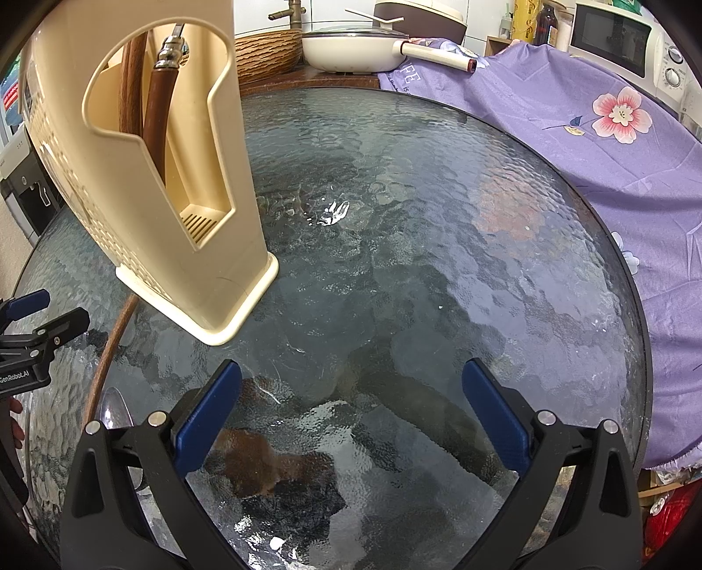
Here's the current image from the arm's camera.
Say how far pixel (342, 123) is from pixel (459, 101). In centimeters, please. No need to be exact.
38

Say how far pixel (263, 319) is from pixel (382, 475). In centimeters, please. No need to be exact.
10

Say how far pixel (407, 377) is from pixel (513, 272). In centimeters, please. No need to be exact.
10

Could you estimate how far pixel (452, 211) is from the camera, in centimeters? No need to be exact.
19

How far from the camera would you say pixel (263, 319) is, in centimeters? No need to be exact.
14

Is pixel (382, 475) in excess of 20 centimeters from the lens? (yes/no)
no

